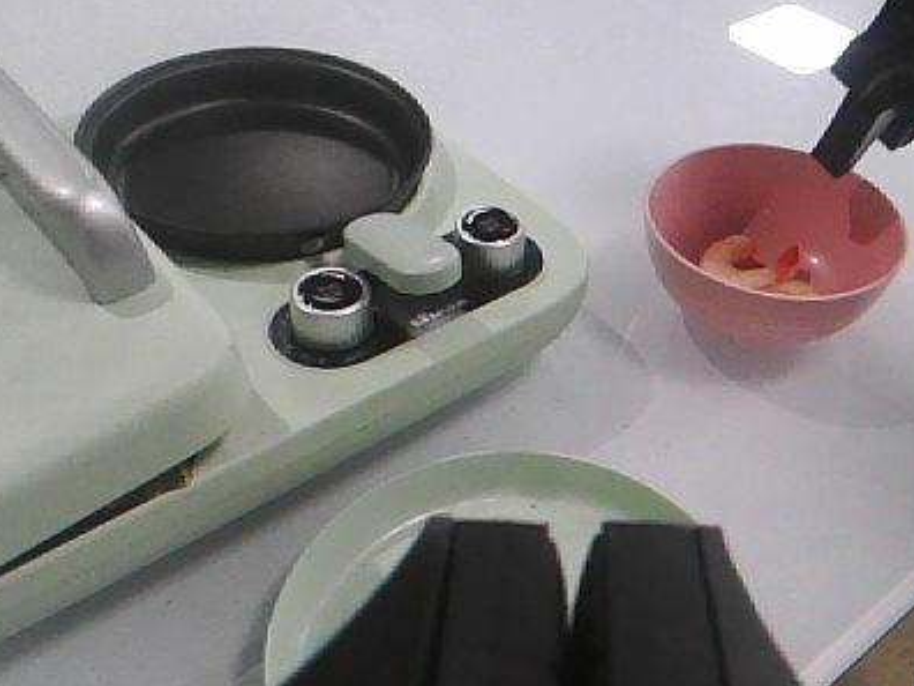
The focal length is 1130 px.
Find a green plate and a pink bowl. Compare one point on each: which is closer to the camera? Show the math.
Green plate: pixel (571, 495), depth: about 49.0 cm
Pink bowl: pixel (772, 195), depth: about 63.1 cm
Depths: 49.0 < 63.1
Closer to the camera: green plate
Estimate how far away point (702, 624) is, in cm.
9.5
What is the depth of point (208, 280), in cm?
49.7
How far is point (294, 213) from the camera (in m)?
0.544
